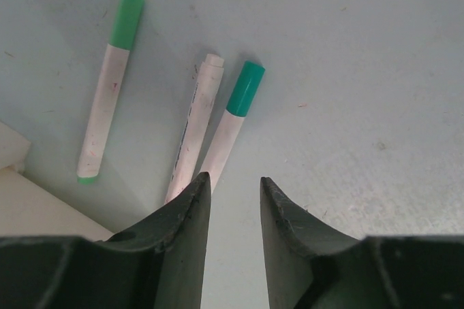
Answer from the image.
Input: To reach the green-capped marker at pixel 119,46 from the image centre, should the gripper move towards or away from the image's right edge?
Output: Away from.
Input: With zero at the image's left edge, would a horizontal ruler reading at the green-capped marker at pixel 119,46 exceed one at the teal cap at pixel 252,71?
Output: No.
